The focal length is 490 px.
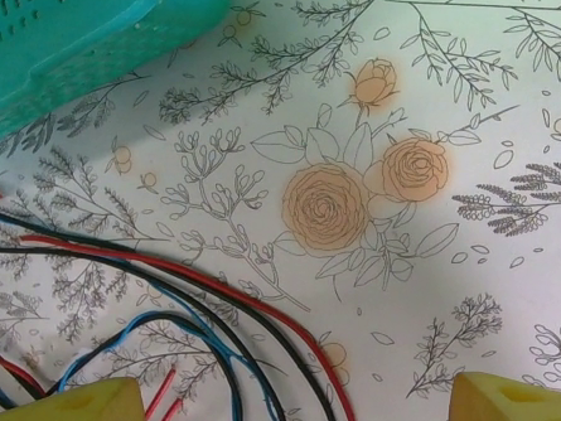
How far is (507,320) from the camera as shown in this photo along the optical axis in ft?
0.628

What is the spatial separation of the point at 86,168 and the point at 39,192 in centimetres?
3.5

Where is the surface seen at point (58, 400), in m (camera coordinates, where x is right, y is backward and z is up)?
(-0.037, -0.081, -0.031)

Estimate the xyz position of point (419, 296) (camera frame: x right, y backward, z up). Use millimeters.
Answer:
(58, -203, -36)

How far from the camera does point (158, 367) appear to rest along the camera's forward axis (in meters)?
0.250

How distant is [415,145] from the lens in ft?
0.654

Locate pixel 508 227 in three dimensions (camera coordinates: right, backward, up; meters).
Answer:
(0.089, -0.189, -0.007)

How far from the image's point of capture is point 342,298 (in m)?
0.214

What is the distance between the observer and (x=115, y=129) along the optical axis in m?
0.249

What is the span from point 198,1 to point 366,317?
0.144 meters

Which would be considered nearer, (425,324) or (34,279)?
(425,324)

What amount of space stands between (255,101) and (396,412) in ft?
0.491

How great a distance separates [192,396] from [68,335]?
80 millimetres

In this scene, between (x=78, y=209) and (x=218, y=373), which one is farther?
(x=78, y=209)

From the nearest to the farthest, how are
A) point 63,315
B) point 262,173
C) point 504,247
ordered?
point 504,247
point 262,173
point 63,315

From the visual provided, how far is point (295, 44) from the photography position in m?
0.214

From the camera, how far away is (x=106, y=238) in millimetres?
255

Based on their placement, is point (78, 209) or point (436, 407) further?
point (78, 209)

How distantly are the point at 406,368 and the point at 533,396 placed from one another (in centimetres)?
13.5

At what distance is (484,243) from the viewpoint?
0.193m

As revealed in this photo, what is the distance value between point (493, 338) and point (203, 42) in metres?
0.180

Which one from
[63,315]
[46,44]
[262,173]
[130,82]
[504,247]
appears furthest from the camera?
[63,315]

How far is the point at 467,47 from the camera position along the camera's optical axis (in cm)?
19.0
